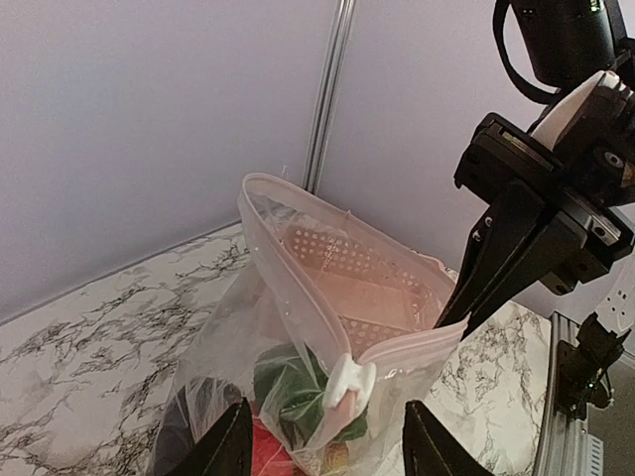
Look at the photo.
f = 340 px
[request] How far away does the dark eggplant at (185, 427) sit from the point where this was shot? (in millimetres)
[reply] 313 mm
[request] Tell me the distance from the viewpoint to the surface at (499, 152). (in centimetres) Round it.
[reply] 14 cm
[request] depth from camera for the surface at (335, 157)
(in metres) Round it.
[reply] 0.87 m
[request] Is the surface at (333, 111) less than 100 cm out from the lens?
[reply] yes
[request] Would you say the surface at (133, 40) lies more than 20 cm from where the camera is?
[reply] yes
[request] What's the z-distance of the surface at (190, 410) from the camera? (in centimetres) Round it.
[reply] 33 cm
